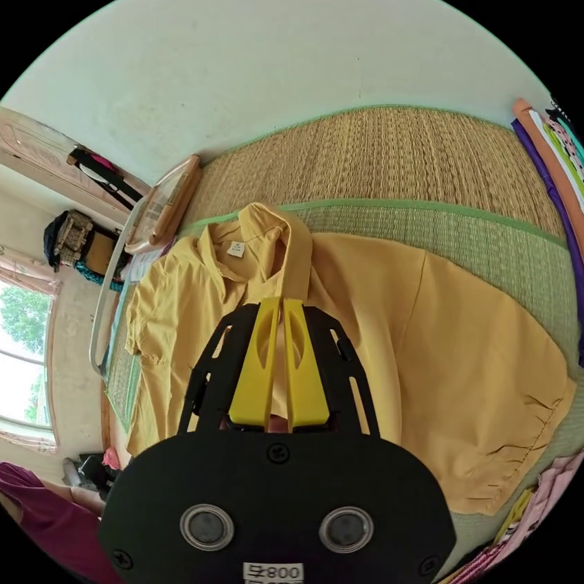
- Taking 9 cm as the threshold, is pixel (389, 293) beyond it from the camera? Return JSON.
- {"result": true}
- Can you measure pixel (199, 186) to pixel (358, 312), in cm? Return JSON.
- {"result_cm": 63.0}
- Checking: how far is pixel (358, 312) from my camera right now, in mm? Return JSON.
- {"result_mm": 203}
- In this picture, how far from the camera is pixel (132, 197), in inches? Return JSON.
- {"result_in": 29.1}
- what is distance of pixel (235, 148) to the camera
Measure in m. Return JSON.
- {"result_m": 0.507}
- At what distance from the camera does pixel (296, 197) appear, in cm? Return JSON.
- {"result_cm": 32.7}
